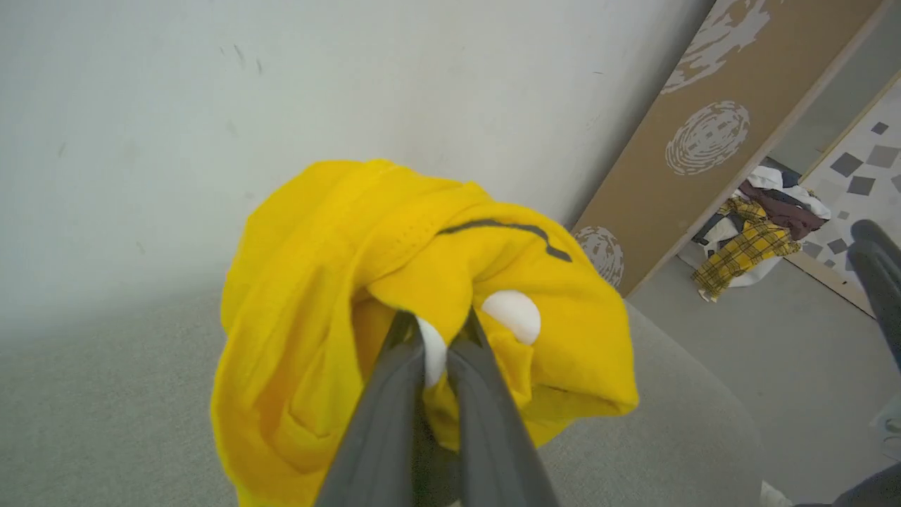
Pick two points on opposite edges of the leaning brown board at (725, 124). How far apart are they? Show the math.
Actual span: about 26.0 cm
Edge pixels: (669, 78), (763, 155)
Span in the image = sqrt((763 - 669)^2 + (155 - 78)^2) = 122 px
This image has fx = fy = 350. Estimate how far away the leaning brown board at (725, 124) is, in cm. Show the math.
Distance from the camera = focal length * actual span / span in the image = 350 * 26.0 / 122 = 74.6 cm
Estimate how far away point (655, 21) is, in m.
0.675
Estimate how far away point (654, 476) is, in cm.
31.9
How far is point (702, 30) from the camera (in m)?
0.712
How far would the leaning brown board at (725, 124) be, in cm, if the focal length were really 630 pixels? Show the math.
Distance from the camera = focal length * actual span / span in the image = 630 * 26.0 / 122 = 134.3 cm
